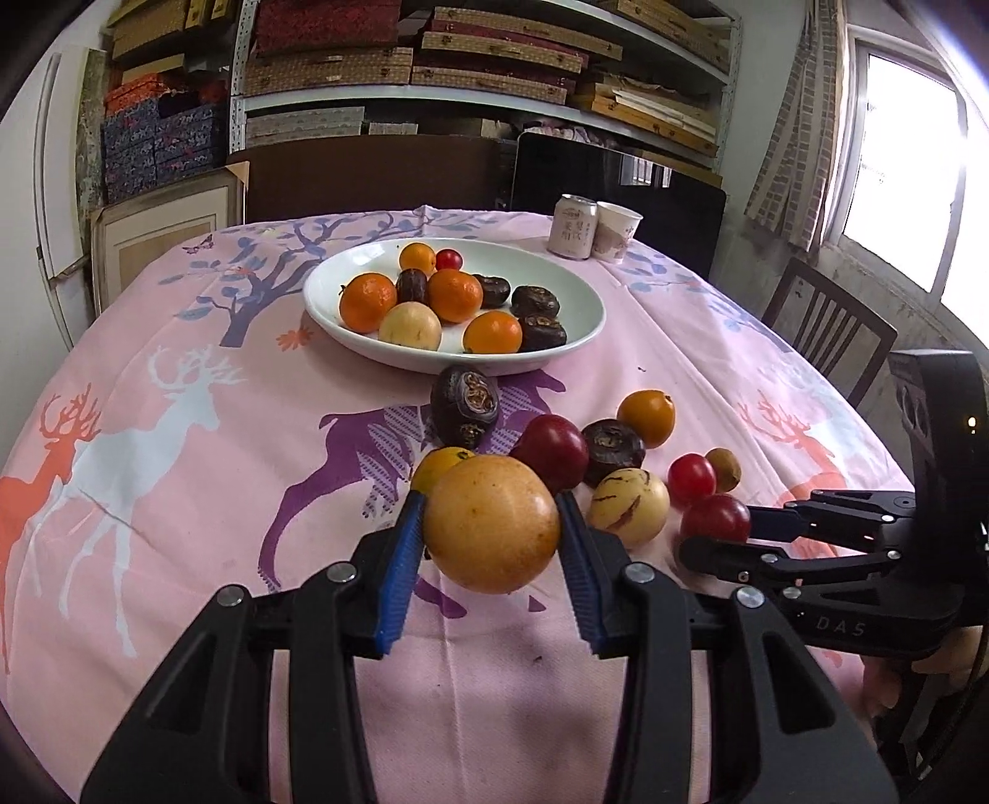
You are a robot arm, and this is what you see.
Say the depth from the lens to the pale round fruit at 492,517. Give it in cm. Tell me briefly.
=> 10 cm or so.
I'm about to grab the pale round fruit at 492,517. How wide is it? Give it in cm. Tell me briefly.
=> 4 cm wide.
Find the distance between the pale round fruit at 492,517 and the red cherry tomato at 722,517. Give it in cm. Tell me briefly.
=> My estimate is 13 cm.
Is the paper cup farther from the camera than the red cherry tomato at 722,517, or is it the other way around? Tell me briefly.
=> Looks like the paper cup.
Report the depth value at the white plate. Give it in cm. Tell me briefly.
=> Roughly 33 cm from the viewpoint.
